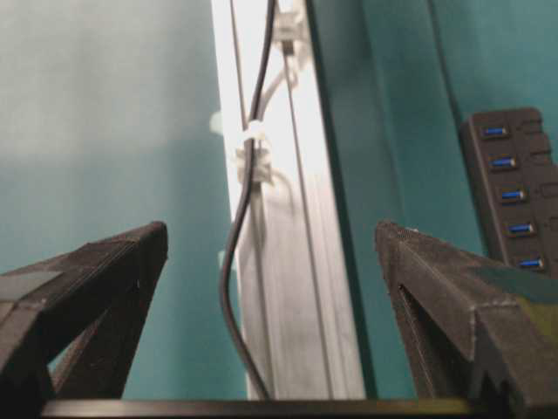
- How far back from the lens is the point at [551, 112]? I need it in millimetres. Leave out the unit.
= 370
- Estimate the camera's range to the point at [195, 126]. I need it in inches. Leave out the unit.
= 14.6
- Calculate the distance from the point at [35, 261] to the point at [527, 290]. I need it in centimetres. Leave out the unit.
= 31.3
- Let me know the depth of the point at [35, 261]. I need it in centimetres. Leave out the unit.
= 34.3
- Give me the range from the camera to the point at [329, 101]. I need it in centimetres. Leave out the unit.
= 37.6
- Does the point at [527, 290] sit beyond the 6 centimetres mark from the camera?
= Yes.
